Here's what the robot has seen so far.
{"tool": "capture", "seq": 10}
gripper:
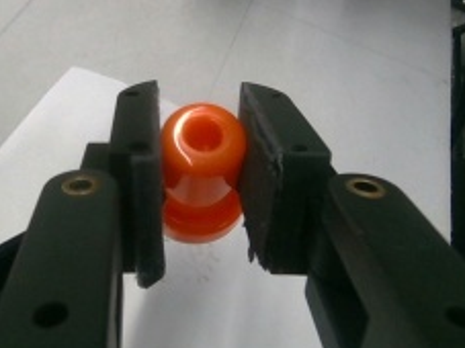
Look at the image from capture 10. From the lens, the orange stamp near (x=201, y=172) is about 93 mm away.
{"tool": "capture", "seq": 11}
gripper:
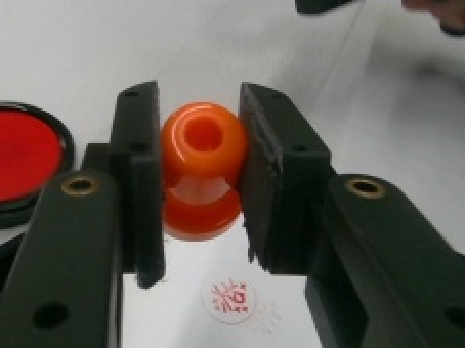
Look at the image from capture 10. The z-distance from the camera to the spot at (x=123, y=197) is 75 mm.
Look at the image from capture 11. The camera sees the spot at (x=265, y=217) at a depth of 82 mm.
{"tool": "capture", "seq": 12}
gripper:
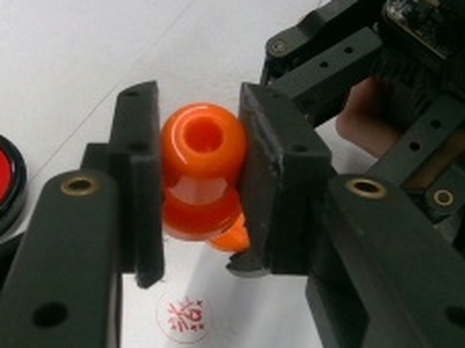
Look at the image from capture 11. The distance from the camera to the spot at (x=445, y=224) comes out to 252 mm.
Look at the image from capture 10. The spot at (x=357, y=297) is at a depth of 75 mm.
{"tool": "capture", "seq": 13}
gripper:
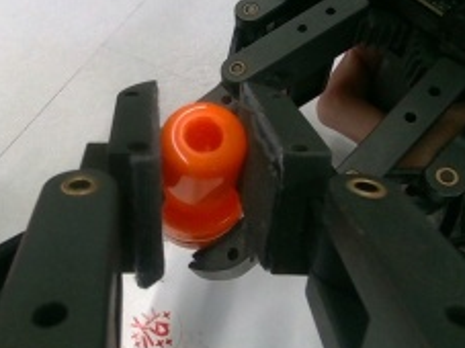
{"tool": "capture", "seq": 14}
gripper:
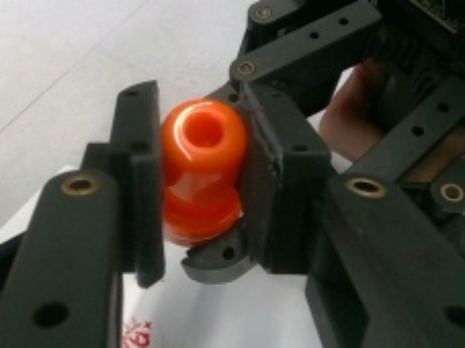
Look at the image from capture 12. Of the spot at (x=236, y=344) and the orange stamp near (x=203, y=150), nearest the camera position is the orange stamp near (x=203, y=150).
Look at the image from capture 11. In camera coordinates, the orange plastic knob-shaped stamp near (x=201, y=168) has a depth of 87 mm.
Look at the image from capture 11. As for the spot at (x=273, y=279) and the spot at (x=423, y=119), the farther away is the spot at (x=423, y=119).
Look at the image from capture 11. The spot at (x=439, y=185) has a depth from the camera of 270 mm.
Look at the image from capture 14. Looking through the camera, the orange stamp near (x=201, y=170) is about 95 mm away.
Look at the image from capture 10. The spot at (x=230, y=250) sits 156 mm from the camera.
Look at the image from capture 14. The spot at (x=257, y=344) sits 172 mm from the camera.
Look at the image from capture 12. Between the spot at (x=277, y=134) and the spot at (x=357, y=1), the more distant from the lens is the spot at (x=357, y=1).
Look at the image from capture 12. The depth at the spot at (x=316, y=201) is 83 mm.
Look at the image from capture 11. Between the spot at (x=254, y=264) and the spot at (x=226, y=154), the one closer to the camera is the spot at (x=226, y=154).
